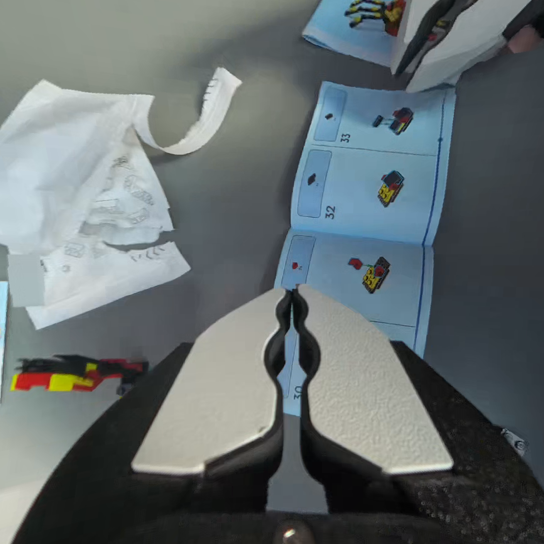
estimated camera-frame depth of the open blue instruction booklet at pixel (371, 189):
23.5 centimeters
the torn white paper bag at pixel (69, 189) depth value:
24.7 centimeters
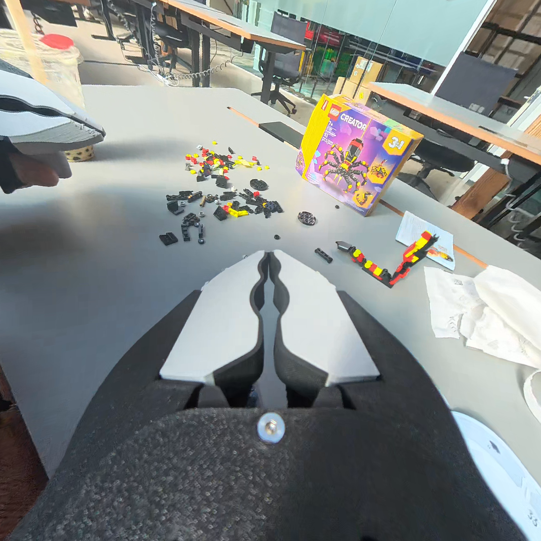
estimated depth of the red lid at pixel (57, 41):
28.6 centimeters
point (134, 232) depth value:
28.2 centimeters
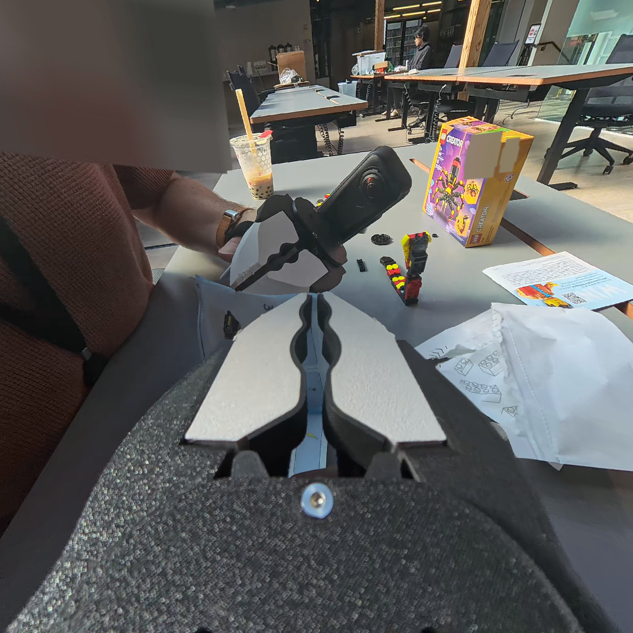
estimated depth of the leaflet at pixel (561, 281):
32.9 centimeters
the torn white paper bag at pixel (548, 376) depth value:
19.0 centimeters
